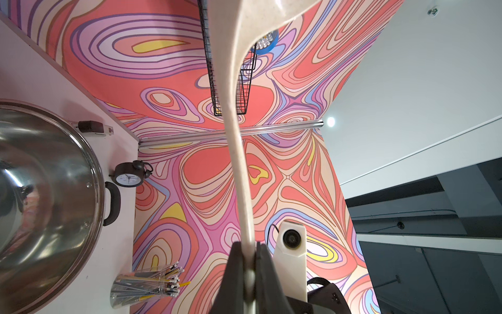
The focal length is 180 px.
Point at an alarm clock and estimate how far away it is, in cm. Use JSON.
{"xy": [131, 172], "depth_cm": 58.3}
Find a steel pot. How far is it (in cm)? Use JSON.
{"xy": [53, 184], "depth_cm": 33.1}
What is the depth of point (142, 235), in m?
0.727
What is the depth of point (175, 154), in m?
0.870
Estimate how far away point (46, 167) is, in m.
0.318
